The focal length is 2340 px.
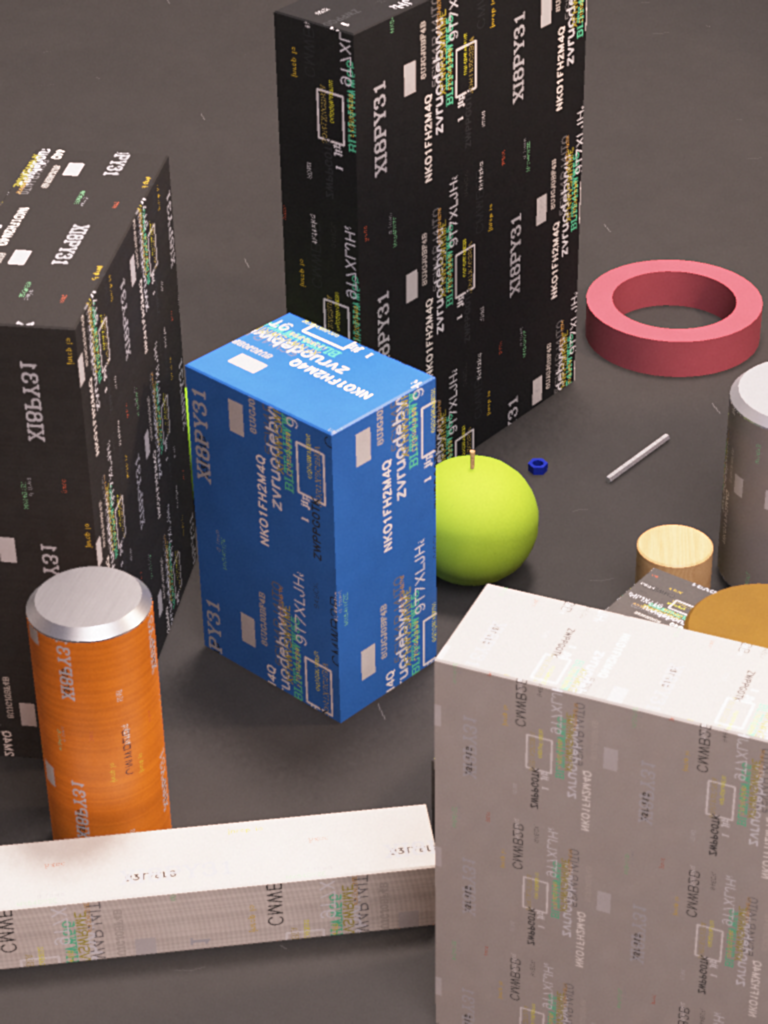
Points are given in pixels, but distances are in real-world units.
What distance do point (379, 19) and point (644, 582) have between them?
302 mm

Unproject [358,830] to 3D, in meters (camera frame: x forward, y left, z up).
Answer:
(1.008, 0.011, -0.137)

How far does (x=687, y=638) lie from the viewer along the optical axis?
0.865m

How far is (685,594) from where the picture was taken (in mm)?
1130

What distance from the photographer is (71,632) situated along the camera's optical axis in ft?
3.169

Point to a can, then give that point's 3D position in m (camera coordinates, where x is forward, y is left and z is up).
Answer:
(99, 703), at (0.983, 0.119, -0.080)

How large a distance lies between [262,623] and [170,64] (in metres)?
0.806

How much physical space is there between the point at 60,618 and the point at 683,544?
353 mm

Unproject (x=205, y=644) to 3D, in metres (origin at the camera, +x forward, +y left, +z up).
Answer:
(1.179, 0.090, -0.067)

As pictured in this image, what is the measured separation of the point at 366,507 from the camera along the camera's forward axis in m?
1.076

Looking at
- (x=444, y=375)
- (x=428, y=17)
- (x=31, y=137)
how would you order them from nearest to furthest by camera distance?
(x=428, y=17)
(x=444, y=375)
(x=31, y=137)

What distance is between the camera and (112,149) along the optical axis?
1693 millimetres

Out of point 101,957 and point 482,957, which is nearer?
point 482,957

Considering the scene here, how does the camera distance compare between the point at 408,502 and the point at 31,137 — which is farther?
the point at 31,137

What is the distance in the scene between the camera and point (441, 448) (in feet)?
4.290

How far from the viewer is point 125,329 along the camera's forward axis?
1.059 m

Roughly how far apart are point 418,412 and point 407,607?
0.106 meters

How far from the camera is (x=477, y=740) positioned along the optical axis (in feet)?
2.852
